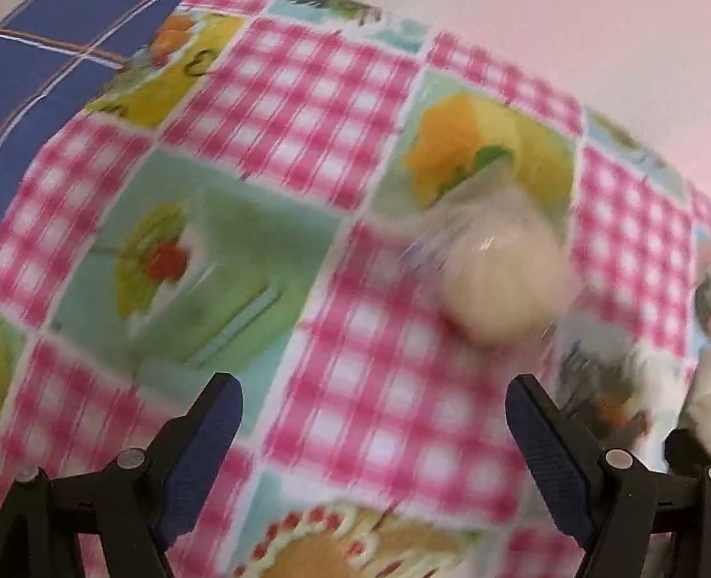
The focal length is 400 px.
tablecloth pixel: column 309, row 102
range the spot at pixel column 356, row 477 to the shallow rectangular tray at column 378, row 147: can't see any shallow rectangular tray
